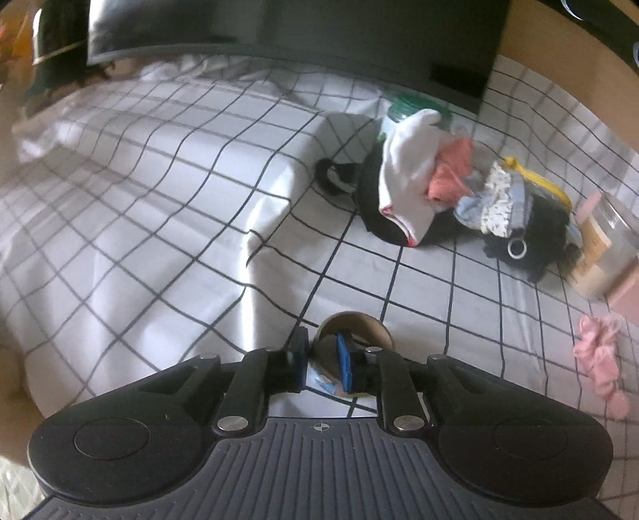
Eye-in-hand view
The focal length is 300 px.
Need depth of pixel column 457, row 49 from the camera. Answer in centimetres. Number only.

23.9

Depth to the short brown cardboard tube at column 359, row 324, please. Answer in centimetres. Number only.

15.2

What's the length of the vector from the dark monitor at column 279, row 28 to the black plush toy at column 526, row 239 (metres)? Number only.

0.367

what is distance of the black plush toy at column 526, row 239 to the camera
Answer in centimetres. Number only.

20.3

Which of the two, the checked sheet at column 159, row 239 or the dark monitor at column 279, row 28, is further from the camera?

dark monitor

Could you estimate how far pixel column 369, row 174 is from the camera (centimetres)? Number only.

23.0

